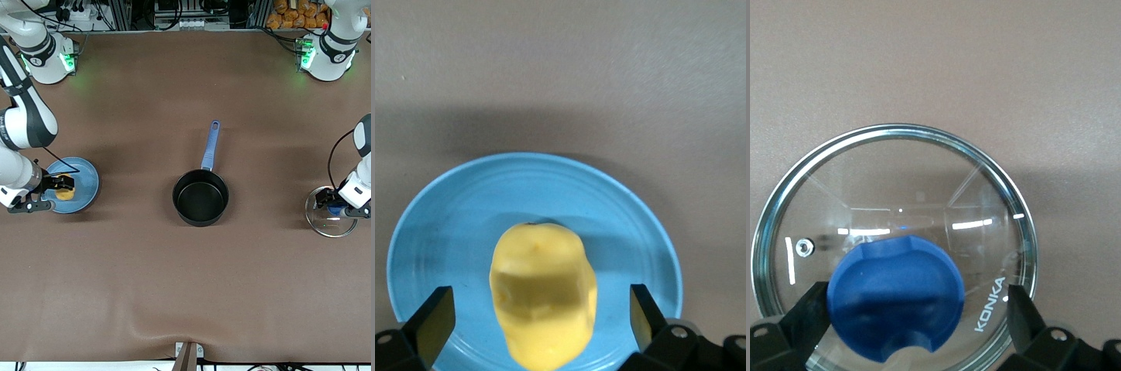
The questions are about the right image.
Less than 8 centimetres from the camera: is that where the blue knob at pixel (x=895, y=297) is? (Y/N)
N
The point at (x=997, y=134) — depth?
18.8 centimetres
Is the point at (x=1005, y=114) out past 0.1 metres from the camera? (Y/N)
Y
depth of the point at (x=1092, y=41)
19.0 centimetres
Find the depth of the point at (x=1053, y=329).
10.8 centimetres
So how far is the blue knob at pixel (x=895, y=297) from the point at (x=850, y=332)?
2.5 centimetres
